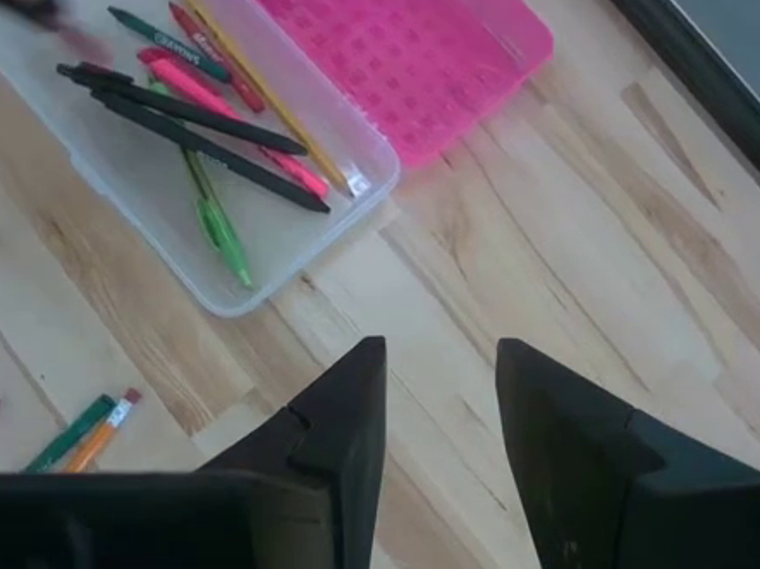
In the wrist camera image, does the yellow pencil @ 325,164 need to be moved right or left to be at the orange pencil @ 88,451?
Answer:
left
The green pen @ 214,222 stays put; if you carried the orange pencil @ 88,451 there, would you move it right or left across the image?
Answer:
right
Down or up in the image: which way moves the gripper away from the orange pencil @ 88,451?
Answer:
up
